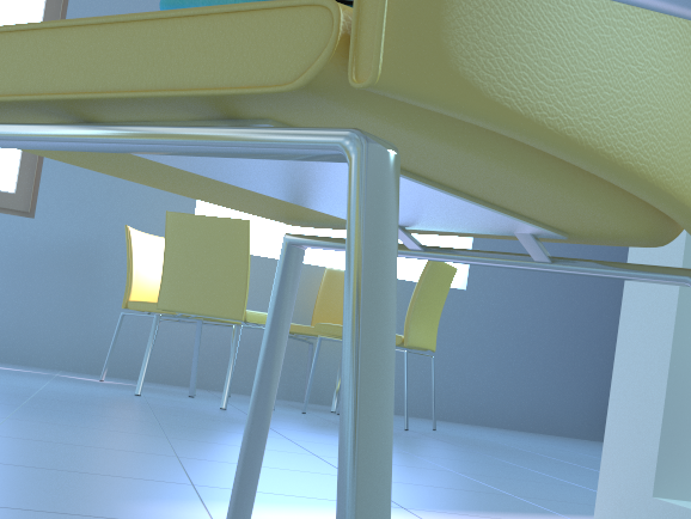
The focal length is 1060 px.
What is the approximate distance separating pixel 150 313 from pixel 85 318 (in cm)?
70

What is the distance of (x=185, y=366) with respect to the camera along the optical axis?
17.5 ft

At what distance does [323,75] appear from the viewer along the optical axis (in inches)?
17.1

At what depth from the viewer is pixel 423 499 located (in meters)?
1.92

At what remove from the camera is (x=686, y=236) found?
3.76 feet

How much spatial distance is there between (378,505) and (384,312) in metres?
0.07

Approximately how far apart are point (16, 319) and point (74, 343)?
0.97 ft

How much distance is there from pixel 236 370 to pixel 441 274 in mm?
1501

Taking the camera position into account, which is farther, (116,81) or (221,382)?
(221,382)

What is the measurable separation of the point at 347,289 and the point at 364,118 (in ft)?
0.33

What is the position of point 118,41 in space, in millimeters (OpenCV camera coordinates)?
(-107, -103, 510)

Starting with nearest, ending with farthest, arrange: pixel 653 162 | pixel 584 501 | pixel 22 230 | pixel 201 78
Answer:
pixel 201 78
pixel 653 162
pixel 584 501
pixel 22 230

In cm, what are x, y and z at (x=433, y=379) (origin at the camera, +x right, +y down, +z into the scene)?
(38, 51, 449)

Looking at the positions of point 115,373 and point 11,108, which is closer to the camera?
point 11,108

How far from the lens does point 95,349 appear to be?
17.2 feet

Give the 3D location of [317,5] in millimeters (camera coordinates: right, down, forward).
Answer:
(-11, -103, 437)

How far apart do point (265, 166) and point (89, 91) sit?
125 mm

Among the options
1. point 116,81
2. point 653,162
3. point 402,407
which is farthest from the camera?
point 402,407

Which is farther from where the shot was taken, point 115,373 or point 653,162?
point 115,373

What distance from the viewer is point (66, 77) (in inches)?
21.0

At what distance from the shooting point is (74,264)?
5241 millimetres

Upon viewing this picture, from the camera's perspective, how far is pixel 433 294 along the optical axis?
4.33m

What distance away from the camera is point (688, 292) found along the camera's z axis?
1143 mm
